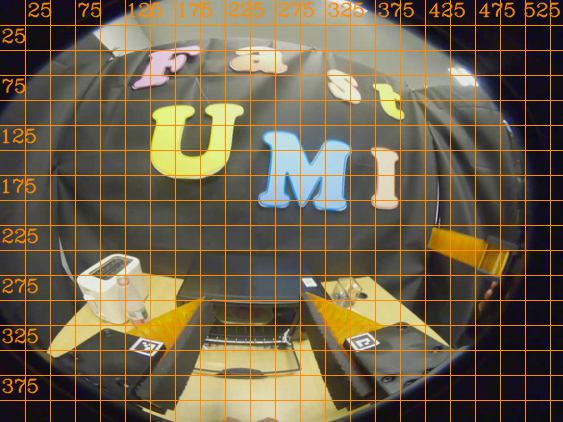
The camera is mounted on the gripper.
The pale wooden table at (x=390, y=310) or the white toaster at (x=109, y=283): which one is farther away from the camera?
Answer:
pale wooden table
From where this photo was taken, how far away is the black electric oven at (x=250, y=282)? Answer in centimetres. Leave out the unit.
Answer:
40.0
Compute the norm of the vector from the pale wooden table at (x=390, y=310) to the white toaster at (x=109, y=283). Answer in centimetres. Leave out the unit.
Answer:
90.3
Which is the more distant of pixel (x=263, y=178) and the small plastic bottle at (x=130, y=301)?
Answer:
pixel (x=263, y=178)
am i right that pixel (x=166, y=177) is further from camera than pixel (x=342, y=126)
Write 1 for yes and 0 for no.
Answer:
0
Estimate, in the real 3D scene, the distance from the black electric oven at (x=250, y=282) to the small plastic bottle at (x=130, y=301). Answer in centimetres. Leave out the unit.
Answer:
29.8
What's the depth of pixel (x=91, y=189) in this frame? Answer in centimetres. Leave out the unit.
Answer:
45.1
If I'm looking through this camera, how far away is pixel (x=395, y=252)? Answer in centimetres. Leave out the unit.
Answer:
80.2
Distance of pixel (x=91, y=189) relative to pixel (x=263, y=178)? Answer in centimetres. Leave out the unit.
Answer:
71.0
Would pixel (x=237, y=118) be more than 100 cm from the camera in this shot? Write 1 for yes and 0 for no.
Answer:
0
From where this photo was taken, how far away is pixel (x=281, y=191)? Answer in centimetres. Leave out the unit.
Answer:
64.8
